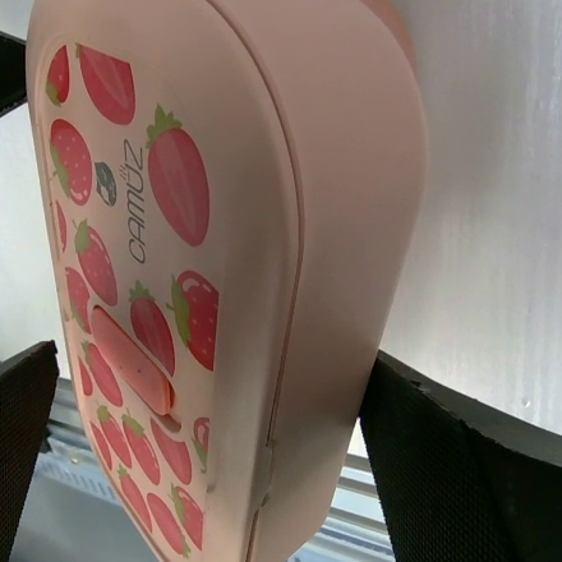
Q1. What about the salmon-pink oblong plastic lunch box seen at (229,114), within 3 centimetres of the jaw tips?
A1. no

